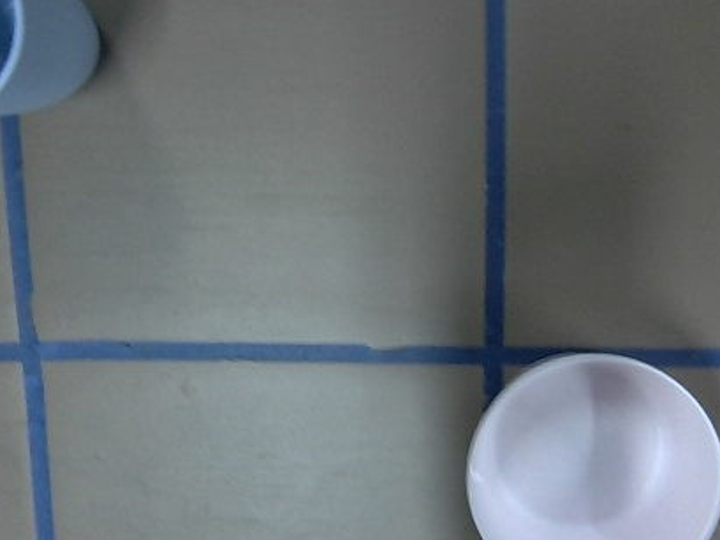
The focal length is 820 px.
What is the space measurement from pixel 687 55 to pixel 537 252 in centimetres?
12.1

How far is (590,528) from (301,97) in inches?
10.51

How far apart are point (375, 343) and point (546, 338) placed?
0.294ft

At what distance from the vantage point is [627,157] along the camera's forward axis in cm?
40.6

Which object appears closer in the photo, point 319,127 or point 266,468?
point 319,127

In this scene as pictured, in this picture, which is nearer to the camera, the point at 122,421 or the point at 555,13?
the point at 555,13

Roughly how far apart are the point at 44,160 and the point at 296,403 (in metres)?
0.179

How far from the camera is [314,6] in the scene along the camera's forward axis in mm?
406

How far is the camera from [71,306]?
1.460 ft

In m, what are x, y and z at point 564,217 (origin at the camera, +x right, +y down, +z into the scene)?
(0.104, -0.027, 0.414)

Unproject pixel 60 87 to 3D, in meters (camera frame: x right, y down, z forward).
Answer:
(-0.136, -0.084, 0.388)

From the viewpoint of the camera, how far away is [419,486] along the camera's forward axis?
1.456ft

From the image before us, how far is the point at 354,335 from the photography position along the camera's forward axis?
43.5 centimetres

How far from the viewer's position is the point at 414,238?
1.387ft

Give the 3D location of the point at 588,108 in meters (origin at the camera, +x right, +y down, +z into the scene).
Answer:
(0.114, -0.081, 0.403)

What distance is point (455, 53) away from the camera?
40.4 centimetres

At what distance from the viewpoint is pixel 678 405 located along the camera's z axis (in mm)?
390

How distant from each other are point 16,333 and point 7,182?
3.14 inches

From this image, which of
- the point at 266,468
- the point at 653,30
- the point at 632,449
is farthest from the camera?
the point at 266,468

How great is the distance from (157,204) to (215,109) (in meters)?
0.058

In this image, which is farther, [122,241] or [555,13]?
[122,241]

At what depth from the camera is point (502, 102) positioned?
40.7cm

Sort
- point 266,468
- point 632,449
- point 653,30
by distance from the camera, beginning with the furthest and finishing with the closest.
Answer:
point 266,468 > point 632,449 > point 653,30
